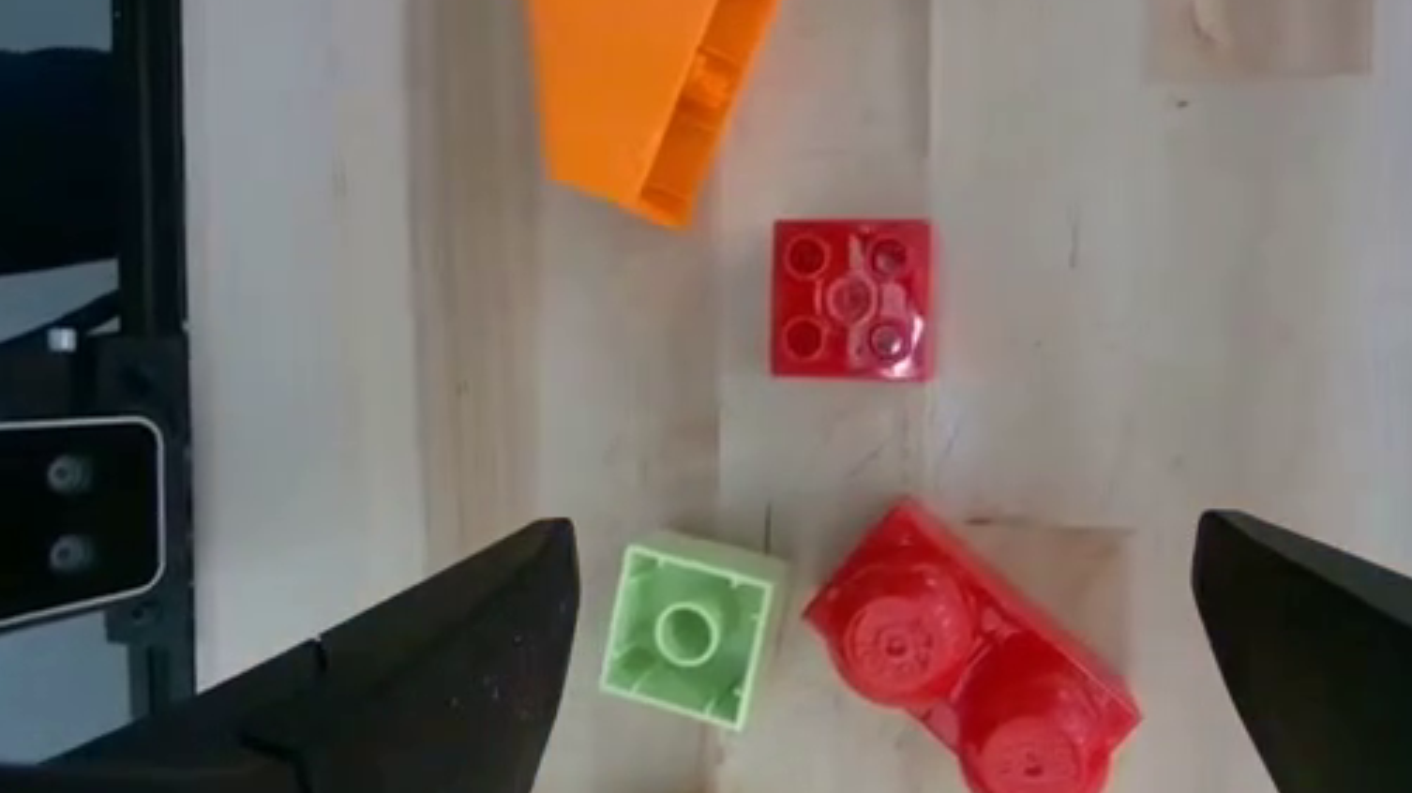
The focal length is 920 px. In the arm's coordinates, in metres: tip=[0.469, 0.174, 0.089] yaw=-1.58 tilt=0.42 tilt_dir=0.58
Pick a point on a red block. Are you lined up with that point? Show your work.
Red block: pixel (954, 653)
Going straight down, the gripper lands at: (972, 493)
Offset right in the picture ≈ -0.001 m
Offset up in the picture ≈ -0.026 m
Picture right, in the arm's axes = (cos(yaw), sin(yaw)) = (cos(-1.58), sin(-1.58)) = (-0.009, -1.000)
Picture up, in the arm's axes = (-sin(yaw), cos(yaw)) = (1.000, -0.009)
Move = offset right · picture right + offset up · picture up = -0.001 · (-0.009, -1.000) + (-0.026) · (1.000, -0.009) = (-0.026, 0.001) m
New position = tip + move = (0.469, 0.174) + (-0.026, 0.001) = (0.443, 0.175) m
Length of the move = √((-0.026)² + 0.001²) = 0.026 m
Lined up (within 0.02 m)? 0.026 ≥ 0.02, so no
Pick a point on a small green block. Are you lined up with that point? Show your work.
Small green block: pixel (698, 586)
Going straight down, the gripper lands at: (972, 493)
Offset right in the picture ≈ -0.054 m
Offset up in the picture ≈ -0.018 m
Picture right, in the arm's axes = (cos(yaw), sin(yaw)) = (cos(-1.58), sin(-1.58)) = (-0.009, -1.000)
Picture up, in the arm's axes = (-sin(yaw), cos(yaw)) = (1.000, -0.009)
Move = offset right · picture right + offset up · picture up = -0.054 · (-0.009, -1.000) + (-0.018) · (1.000, -0.009) = (-0.018, 0.054) m
New position = tip + move = (0.469, 0.174) + (-0.018, 0.054) = (0.451, 0.228) m
Length of the move = √((-0.018)² + 0.054²) = 0.057 m
Lined up (within 0.02 m)? 0.057 ≥ 0.02, so no
